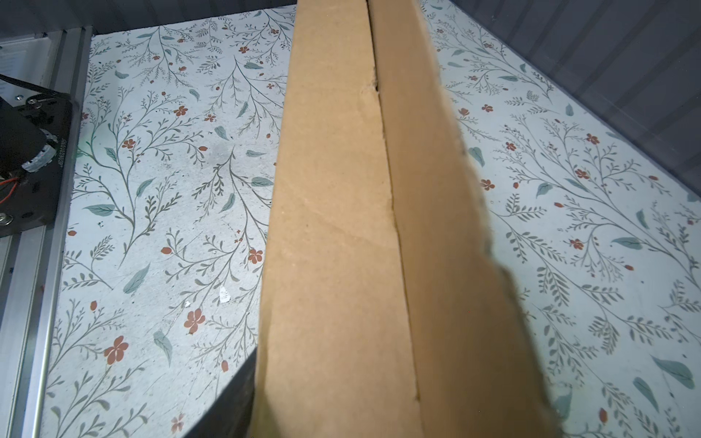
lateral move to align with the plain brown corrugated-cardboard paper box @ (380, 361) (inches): right 0.5
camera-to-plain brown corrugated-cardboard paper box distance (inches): 2.7
